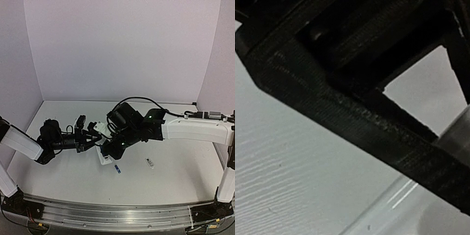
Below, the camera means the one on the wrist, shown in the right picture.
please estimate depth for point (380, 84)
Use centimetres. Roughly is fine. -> Approximately 11 cm.
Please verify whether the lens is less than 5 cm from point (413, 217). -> No.
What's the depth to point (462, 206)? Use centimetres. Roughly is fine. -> Approximately 7 cm.
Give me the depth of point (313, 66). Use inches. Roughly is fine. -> Approximately 3 in.
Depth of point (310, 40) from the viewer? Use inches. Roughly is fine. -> Approximately 3 in.
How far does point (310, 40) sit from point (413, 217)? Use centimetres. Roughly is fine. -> Approximately 5 cm.
